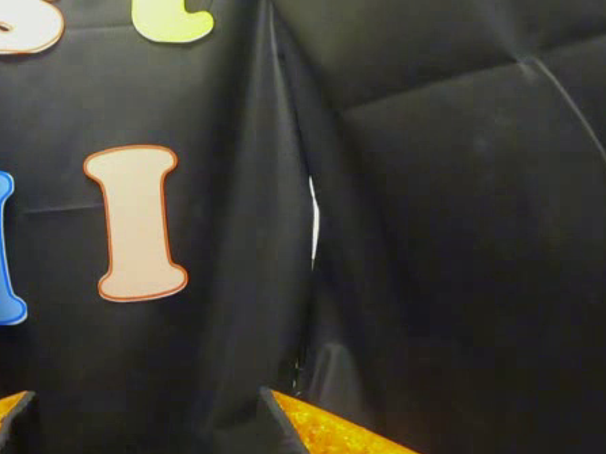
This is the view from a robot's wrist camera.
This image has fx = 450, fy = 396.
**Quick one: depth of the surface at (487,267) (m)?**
0.339 m from the camera.

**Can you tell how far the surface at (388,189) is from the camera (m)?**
Depth: 0.461 m.

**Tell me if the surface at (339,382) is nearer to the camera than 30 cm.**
No

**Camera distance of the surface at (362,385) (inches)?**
Maybe 22.4 in.

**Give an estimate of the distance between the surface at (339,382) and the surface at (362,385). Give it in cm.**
I'd say 7.9 cm.

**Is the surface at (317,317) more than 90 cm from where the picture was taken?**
No

